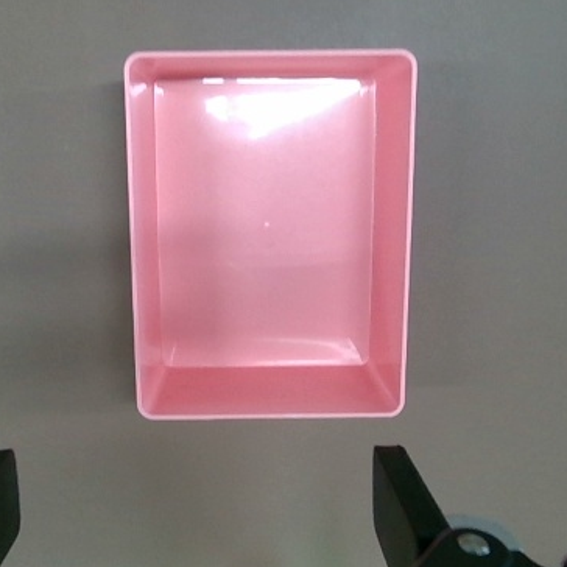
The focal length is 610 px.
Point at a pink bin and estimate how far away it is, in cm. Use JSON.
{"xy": [271, 156], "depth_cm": 60.2}
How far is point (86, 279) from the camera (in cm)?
62.2
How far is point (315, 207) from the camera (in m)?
0.610
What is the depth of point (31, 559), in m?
0.678
